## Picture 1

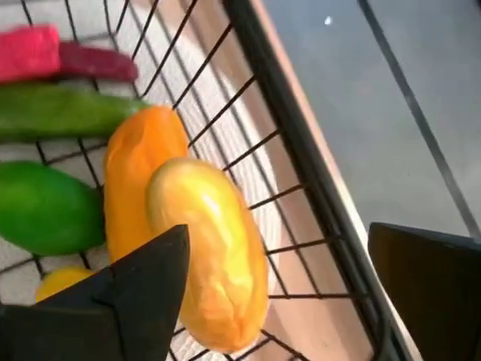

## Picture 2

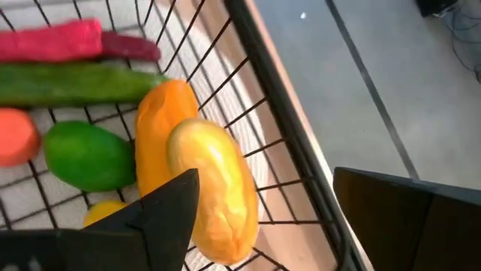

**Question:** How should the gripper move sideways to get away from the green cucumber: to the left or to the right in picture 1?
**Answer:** right

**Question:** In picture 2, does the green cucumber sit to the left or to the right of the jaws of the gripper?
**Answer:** left

